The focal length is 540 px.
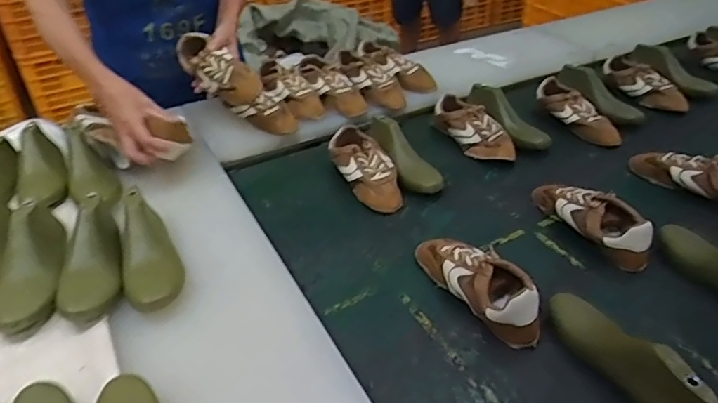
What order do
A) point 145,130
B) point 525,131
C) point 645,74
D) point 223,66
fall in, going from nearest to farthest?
point 145,130
point 223,66
point 525,131
point 645,74

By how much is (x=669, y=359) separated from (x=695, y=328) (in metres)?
0.175

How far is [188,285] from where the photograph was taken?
73.2 cm

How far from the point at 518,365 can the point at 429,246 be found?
217mm

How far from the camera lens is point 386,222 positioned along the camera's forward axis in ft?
3.071

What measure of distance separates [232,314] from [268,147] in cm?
47.4

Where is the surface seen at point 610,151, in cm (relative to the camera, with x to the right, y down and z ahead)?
(51.6, -10.3, 111.8)

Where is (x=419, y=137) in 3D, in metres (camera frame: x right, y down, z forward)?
(0.128, -0.137, 1.161)

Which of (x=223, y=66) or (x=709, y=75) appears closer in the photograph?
(x=223, y=66)

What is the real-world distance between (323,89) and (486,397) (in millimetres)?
738

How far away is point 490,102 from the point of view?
1191 millimetres

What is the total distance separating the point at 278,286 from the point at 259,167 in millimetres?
407

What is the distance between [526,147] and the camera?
1.093 m

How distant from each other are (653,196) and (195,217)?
822 millimetres

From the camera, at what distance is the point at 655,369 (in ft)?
1.969

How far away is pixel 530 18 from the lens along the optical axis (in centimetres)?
260.9

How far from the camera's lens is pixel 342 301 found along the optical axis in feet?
2.563

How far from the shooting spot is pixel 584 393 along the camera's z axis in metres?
0.656

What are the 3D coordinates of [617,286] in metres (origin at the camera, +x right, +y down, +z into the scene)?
(0.378, 0.125, 0.794)

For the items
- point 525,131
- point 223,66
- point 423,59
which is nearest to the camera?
point 223,66

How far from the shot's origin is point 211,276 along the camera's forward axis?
747 mm

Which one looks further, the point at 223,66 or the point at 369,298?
the point at 223,66

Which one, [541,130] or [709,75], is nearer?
[541,130]
